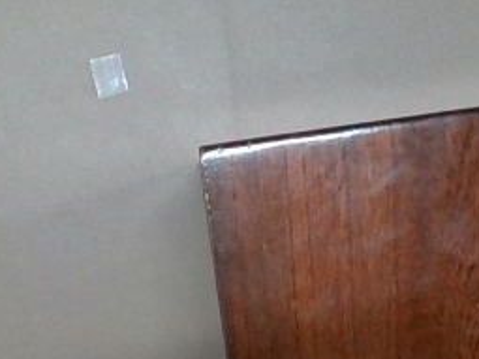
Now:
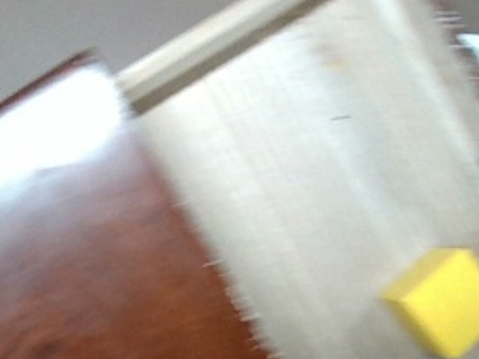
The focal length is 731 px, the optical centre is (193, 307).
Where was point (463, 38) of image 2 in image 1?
out of view
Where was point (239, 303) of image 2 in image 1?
out of view
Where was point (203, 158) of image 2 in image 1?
out of view
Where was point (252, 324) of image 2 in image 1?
out of view
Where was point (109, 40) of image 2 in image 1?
out of view
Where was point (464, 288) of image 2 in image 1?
out of view
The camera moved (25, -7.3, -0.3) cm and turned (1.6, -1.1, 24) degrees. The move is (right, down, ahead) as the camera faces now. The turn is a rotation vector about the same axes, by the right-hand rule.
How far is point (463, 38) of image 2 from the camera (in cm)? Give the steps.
Same point in image 1: out of view, so can't triangulate
Depth ~ 40.5 cm
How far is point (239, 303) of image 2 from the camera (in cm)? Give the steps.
Same point in image 1: out of view, so can't triangulate
Depth ~ 38.0 cm
